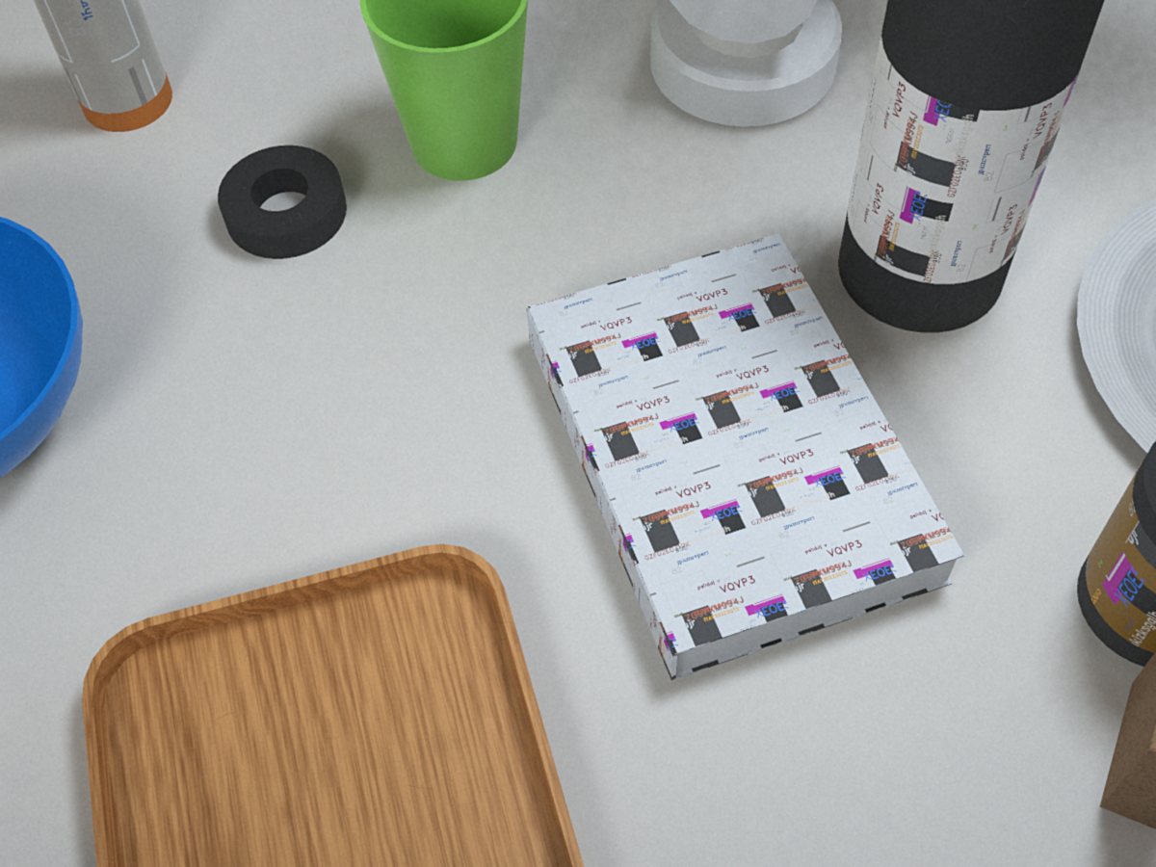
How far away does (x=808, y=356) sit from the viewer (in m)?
0.68

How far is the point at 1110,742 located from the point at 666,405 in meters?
0.25

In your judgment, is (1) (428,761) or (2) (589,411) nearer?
(1) (428,761)

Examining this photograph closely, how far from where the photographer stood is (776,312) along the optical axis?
2.272ft

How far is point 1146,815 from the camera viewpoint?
0.56 m

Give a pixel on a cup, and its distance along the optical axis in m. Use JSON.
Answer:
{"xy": [453, 84], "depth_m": 0.714}

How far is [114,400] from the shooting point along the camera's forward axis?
71.0 cm

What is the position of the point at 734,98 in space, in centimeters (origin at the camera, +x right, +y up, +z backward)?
(8.9, 19.0, -78.2)

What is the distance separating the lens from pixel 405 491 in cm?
67.4

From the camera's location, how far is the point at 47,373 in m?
0.71

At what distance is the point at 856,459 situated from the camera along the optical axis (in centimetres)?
64.3

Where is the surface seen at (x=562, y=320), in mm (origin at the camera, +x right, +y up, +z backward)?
(-8, 57, -694)

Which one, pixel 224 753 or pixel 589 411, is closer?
pixel 224 753

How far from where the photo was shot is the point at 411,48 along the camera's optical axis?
2.279ft

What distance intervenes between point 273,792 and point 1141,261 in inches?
20.06

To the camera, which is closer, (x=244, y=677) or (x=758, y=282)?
(x=244, y=677)

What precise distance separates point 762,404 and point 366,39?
1.223 ft

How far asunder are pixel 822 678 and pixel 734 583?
0.192 feet
